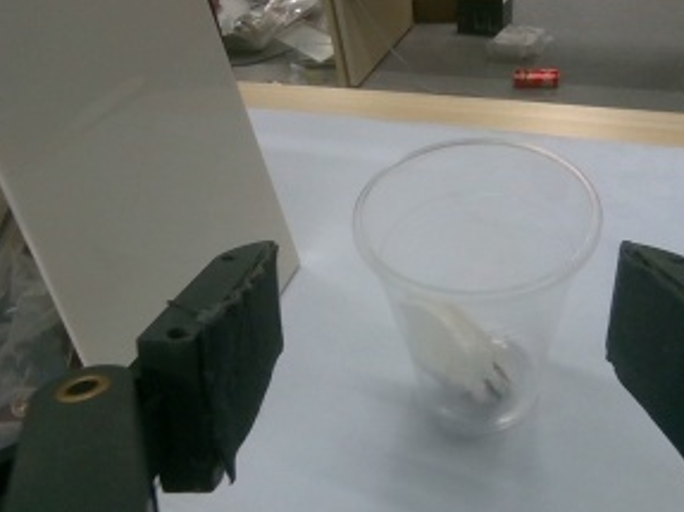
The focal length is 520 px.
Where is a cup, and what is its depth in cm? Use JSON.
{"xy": [465, 189], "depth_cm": 17.6}
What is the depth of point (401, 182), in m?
0.17
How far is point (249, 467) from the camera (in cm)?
19.7
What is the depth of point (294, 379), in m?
0.22
